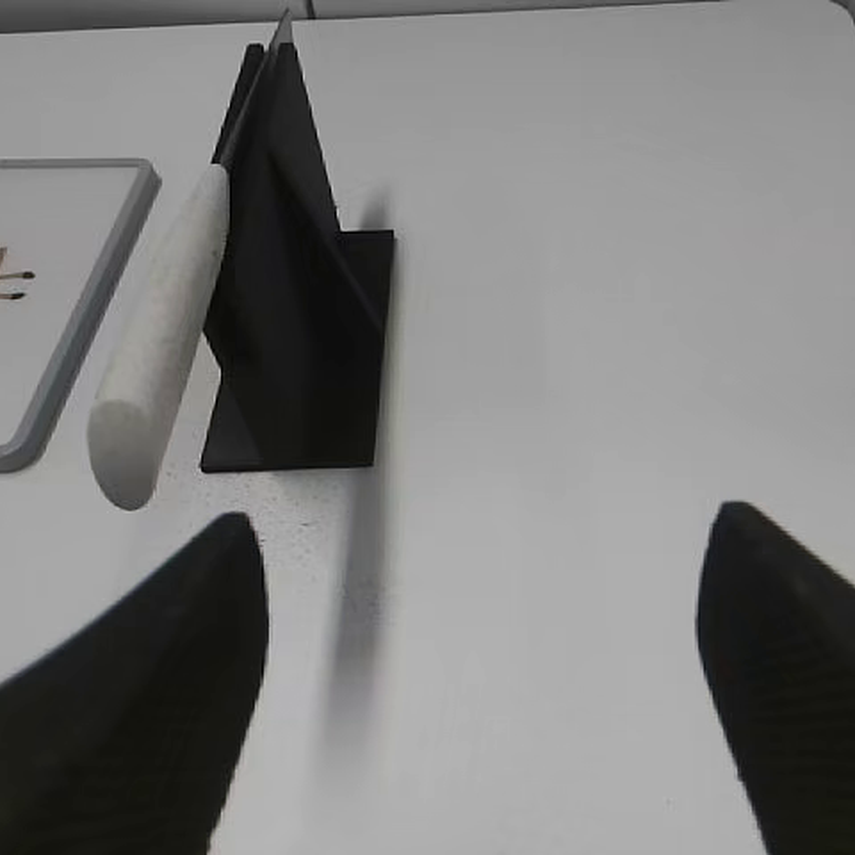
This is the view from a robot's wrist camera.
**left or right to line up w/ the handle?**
left

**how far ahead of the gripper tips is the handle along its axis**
12.2 cm

